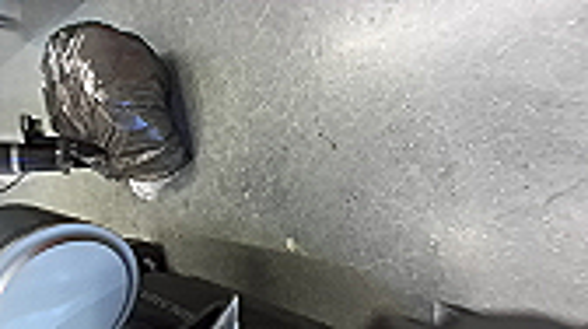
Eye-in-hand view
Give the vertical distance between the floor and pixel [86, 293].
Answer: 28.0 cm
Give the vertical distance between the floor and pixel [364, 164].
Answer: 0.0 cm
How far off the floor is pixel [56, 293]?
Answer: 30.2 cm
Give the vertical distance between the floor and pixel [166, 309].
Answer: 17.3 cm
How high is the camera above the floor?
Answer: 39.3 cm
